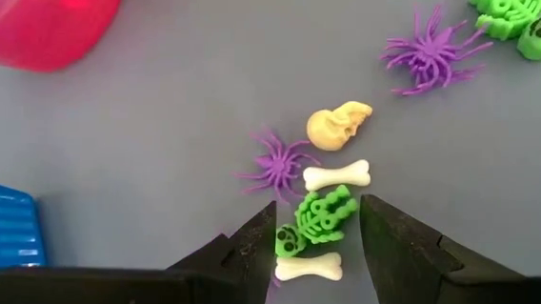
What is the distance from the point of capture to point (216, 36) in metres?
0.150

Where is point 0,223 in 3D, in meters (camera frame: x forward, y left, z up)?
(0.145, 0.124, -0.033)

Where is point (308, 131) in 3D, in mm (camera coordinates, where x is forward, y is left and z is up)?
(117, -14, 8)

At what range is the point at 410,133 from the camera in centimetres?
11.0

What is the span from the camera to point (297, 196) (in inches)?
4.74

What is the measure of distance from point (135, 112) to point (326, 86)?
0.097m

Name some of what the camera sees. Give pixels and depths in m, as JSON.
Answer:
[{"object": "green skeleton", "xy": [304, 233], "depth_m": 0.108}, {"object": "cream skull", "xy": [337, 126], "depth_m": 0.111}]

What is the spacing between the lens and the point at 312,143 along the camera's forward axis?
0.117 metres

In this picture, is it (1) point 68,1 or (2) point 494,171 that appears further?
(1) point 68,1

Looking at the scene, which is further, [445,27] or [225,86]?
[225,86]

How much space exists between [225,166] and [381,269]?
0.076 m

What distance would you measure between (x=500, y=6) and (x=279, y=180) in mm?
98

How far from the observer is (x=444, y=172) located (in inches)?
4.10

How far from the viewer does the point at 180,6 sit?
0.162 m

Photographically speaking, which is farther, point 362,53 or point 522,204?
point 362,53

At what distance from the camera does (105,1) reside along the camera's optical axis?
0.561ft

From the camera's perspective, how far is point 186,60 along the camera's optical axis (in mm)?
154

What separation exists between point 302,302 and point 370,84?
0.087 meters
